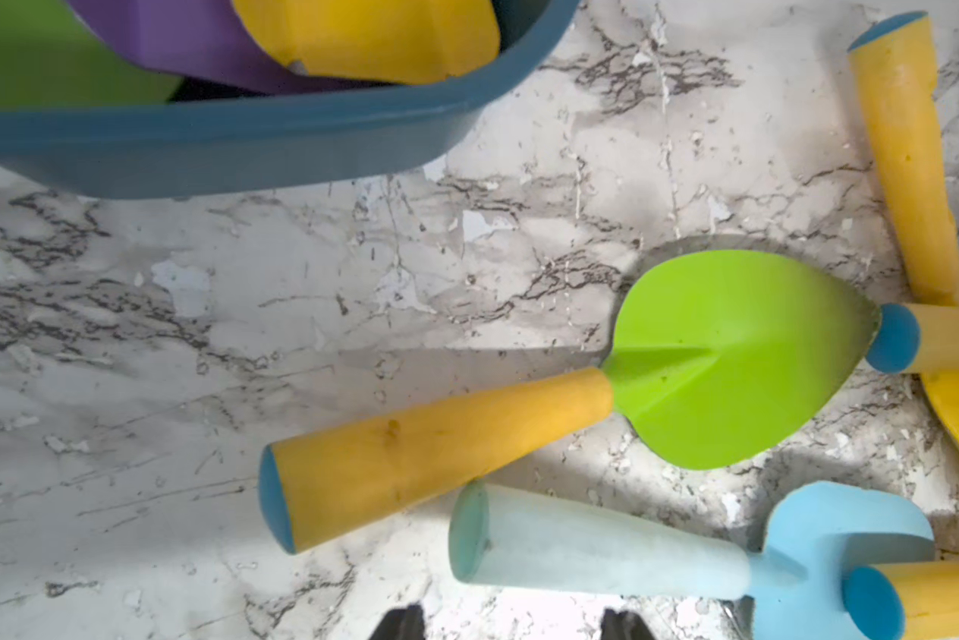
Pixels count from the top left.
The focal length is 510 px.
Q1. the fingertips are the origin. camera axes are x right, y down, z forward. where is the yellow handle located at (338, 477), in metres?
A1. (-0.041, -0.021, 0.026)

Q2. Using the camera's axis convention (x right, y down, z forward), give the vector in metres that goes from the gripper's fingertips to the shovel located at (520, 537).
A2. (0.003, -0.003, 0.040)

